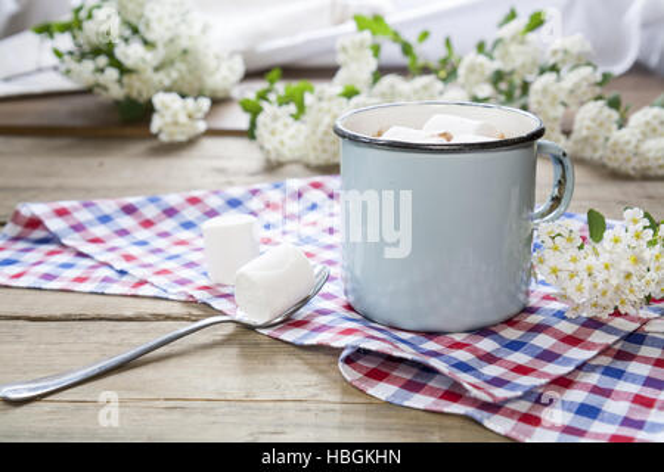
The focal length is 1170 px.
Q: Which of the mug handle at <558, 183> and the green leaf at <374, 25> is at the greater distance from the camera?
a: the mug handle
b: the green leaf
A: b
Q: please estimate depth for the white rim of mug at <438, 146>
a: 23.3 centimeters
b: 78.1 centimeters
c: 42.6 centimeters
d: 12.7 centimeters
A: c
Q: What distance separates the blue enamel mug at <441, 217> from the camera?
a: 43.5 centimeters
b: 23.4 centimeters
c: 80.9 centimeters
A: a
